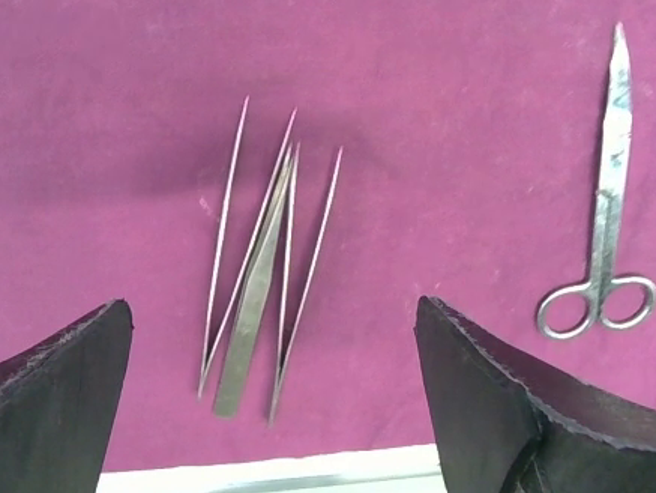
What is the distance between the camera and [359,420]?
27.7 centimetres

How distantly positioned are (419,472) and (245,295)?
0.464 feet

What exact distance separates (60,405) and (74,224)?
0.129 meters

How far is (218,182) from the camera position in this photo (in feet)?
0.707

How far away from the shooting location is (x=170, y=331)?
0.242 metres

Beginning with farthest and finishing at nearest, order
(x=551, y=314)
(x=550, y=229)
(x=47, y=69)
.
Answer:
(x=551, y=314) → (x=550, y=229) → (x=47, y=69)

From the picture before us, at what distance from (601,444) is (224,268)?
18.3cm

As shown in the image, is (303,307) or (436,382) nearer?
(436,382)

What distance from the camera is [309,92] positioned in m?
0.205

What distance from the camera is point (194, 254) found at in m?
0.228

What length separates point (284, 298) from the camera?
238 mm

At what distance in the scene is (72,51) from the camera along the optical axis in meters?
0.188

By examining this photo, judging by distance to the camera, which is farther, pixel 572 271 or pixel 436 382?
pixel 572 271

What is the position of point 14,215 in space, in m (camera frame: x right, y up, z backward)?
(-0.116, 0.011, -0.212)

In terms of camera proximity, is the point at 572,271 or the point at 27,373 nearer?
the point at 27,373

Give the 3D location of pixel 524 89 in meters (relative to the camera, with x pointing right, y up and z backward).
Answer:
(0.072, 0.058, -0.214)

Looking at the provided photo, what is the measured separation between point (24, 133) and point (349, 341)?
15.2 centimetres

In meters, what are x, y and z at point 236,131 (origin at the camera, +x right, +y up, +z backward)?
(-0.033, 0.041, -0.208)

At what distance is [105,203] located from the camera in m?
0.214

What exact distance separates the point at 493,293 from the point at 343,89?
111 mm

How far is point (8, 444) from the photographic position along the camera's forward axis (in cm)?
8.4

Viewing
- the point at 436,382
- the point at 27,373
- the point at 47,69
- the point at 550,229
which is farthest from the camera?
the point at 550,229

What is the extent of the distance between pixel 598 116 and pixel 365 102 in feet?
0.296
